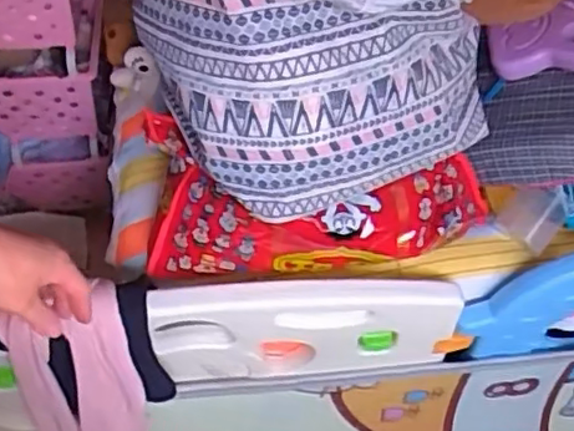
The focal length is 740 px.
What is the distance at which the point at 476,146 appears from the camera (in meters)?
0.979

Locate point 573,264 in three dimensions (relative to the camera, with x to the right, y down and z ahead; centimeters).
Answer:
(37.0, 6.3, 95.6)

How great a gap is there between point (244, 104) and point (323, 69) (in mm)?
91

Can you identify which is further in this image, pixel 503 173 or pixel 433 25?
pixel 503 173

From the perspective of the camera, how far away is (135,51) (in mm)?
1089

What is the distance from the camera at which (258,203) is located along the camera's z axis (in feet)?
2.844

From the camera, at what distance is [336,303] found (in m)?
0.937

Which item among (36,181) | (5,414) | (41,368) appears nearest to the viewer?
(41,368)

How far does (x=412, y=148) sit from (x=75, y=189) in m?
0.922

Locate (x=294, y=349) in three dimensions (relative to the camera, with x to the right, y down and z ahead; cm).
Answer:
(1.1, 18.2, 103.5)

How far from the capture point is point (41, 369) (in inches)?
36.86

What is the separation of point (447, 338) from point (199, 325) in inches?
13.71

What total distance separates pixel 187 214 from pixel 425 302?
0.325 meters

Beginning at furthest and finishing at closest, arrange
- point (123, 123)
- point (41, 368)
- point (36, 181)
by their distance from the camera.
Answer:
point (36, 181) > point (123, 123) > point (41, 368)

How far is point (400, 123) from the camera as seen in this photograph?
82.7 cm

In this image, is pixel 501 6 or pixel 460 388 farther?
pixel 460 388

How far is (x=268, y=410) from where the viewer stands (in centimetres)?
132.1

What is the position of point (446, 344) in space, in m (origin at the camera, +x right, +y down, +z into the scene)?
(0.228, 0.182, 1.069)

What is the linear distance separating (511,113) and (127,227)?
22.22 inches

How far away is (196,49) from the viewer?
765 mm

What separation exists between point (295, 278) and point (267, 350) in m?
0.120

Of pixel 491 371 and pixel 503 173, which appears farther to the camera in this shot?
pixel 491 371

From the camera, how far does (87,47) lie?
59.49 inches
